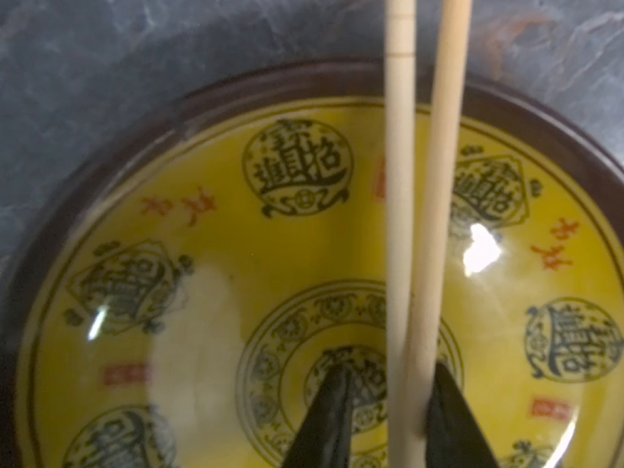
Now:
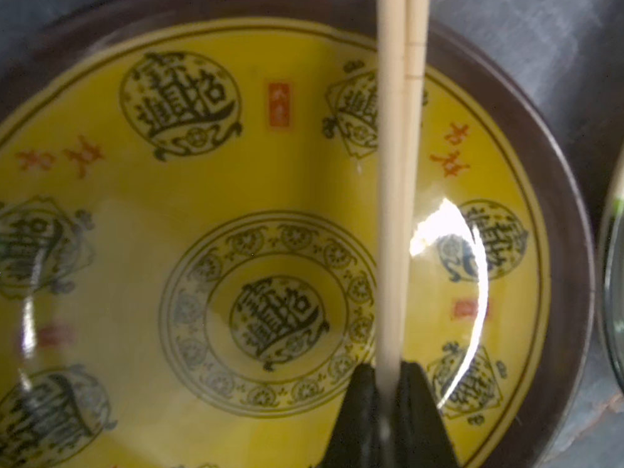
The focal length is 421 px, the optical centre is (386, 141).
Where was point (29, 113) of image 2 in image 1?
[162, 163]
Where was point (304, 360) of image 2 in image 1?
[371, 435]
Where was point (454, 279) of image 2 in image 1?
[537, 375]
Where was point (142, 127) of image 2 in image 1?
[256, 183]
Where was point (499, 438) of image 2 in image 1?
out of view
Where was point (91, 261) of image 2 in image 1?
[185, 306]
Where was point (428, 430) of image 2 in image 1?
on the gripper
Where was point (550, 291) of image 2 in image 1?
out of view
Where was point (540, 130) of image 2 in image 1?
out of view
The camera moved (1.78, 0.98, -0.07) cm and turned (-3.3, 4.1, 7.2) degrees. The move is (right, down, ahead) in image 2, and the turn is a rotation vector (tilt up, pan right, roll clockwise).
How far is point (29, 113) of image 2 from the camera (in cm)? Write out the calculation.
Same point in image 1: (162, 163)
Lens distortion: small
With the camera's turn undone = (162, 163) rotated by (3.3, -4.1, -7.2) degrees = (126, 170)
Shift in x = 126 - 29 = 97 px
Pixels from centre = 126 - 386 = -260 px
Depth = (focal length * move right - pixels from centre * move ahead) / shift = (421 * 1.78 - (-260) * (-0.07)) / 97 = (749.38 - 18.2) / 97 = 731.18 / 97 = 7.5 cm
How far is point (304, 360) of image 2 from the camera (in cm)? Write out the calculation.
Same point in image 1: (371, 435)
Lens distortion: small, but non-square pixels can throw off triangulation
Estimated depth ≈ 10.9 cm
